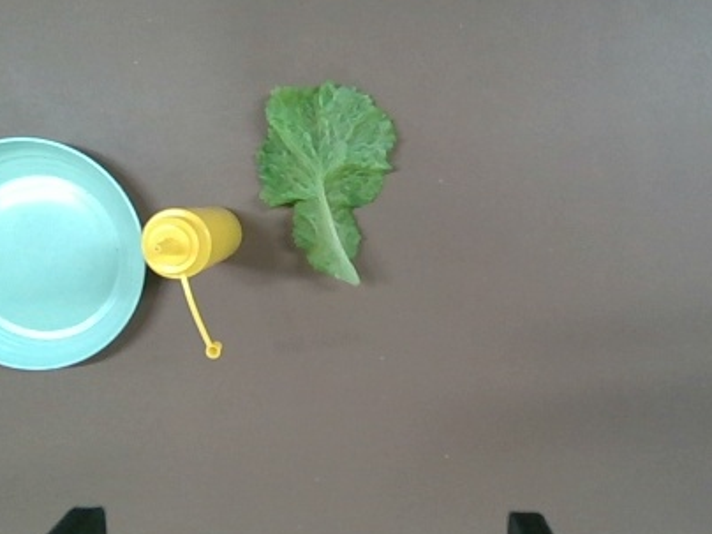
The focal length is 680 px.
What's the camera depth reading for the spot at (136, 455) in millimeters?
622mm
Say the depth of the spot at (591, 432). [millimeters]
619mm
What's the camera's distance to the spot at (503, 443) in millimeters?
620mm
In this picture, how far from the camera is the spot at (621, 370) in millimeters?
613mm
